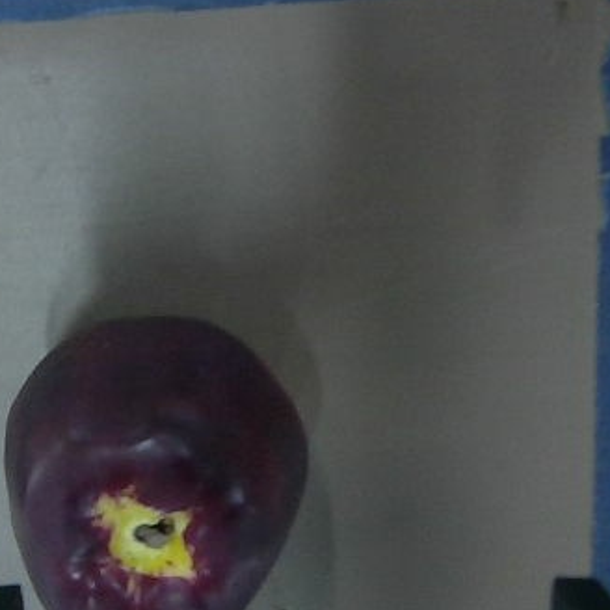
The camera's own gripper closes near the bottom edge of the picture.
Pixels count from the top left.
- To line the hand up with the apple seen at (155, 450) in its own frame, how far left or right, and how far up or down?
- You'd move 1.0 inches left and 0.8 inches up.
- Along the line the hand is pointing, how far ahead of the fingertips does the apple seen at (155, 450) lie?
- 1.0 inches forward.
